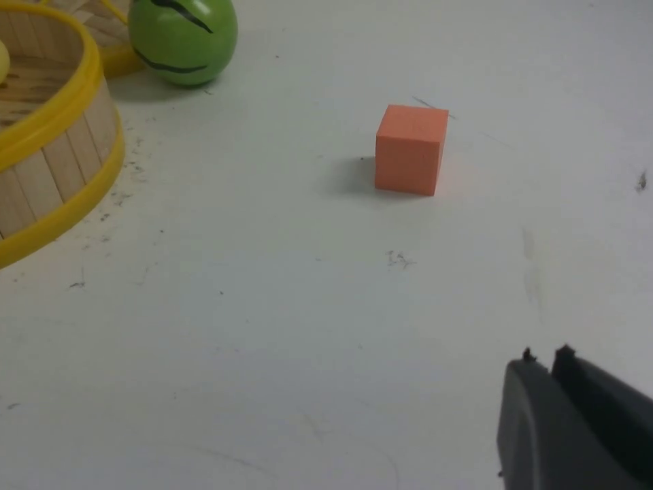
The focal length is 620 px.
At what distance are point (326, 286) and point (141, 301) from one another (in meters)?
0.092

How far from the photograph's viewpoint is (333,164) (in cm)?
37.8

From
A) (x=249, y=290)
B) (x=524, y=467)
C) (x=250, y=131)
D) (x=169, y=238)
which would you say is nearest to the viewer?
(x=524, y=467)

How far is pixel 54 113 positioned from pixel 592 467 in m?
0.305

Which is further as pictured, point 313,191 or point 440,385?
point 313,191

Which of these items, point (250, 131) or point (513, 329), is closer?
point (513, 329)

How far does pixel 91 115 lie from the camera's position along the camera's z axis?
13.34 inches

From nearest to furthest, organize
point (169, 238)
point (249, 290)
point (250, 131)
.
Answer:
point (249, 290) → point (169, 238) → point (250, 131)

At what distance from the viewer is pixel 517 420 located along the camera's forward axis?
9.4 cm

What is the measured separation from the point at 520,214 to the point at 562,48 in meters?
0.195

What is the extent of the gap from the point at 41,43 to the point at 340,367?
0.317 meters

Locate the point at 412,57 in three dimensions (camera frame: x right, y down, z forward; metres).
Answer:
(0.064, -0.141, 0.471)

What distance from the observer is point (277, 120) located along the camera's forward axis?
1.369 feet

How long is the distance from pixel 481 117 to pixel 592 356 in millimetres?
189

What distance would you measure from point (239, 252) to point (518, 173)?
0.167 metres

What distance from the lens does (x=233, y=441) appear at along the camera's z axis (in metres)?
0.247

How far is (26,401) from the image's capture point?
26.4 cm

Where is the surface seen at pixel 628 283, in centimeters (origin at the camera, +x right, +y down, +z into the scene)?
(14.3, 1.8, 30.0)

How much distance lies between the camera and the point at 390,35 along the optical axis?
498 millimetres

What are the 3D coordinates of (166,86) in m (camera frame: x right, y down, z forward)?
(-0.119, -0.117, 0.456)

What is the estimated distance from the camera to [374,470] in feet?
0.776

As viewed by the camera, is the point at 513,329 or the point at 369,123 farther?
the point at 369,123

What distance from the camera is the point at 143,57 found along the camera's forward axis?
0.425 meters
